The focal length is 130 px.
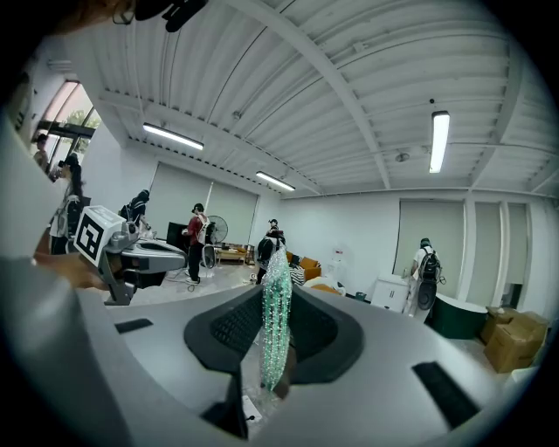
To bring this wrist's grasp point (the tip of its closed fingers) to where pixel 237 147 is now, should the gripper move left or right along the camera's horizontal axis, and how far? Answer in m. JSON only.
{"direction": "left", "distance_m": 0.791}

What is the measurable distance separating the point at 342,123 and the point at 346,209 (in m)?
2.400

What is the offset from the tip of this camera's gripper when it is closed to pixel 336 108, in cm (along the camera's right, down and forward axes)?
(71.1, -144.3, 114.2)

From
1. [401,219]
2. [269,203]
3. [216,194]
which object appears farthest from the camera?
[269,203]

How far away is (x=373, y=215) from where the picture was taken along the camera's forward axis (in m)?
2.821

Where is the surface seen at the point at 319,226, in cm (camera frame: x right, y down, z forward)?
(122.6, 15.4, 395.6)

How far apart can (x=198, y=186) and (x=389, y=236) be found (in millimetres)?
5396

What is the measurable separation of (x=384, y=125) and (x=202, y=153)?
3.804m

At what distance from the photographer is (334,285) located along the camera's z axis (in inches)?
104.30

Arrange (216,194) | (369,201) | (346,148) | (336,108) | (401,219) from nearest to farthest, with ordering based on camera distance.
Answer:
(336,108) → (346,148) → (401,219) → (369,201) → (216,194)

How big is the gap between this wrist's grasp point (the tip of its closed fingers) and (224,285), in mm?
2967

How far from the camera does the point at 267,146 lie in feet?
7.755

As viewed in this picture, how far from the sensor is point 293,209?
4.880 metres

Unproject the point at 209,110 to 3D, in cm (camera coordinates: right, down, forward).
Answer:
(-107.8, -170.8, 151.8)

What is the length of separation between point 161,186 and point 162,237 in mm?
1491

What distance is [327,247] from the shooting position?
3624mm

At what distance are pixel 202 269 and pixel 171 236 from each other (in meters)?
1.131

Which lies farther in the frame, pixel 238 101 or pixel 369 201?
pixel 369 201

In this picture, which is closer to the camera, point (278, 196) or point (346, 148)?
point (346, 148)

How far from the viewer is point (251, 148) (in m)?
2.393

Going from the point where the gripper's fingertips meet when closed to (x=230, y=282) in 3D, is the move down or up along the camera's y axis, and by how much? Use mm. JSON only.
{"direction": "down", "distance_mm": 1323}

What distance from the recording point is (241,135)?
2129 millimetres

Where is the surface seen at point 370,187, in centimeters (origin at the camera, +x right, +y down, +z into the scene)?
(222.8, -83.8, 278.8)

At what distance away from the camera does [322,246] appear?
3.728 metres

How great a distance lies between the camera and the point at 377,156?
1.653 m

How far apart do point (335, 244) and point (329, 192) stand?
154.6cm

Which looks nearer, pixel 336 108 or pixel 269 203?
pixel 336 108
